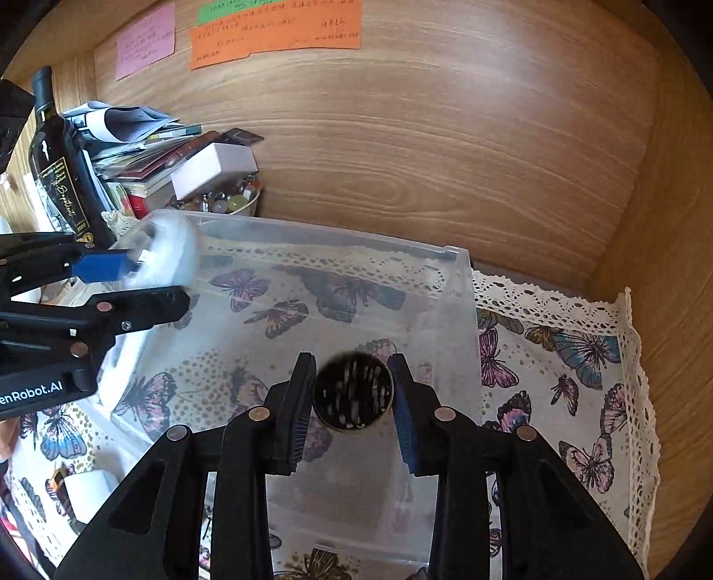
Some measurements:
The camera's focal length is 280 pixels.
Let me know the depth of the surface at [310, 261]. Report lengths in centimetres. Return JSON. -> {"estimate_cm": 25.2}
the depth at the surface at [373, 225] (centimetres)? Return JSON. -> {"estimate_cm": 30.5}
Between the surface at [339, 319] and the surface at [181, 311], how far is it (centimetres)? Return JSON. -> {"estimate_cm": 11.9}
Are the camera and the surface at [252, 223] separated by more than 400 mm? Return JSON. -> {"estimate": false}
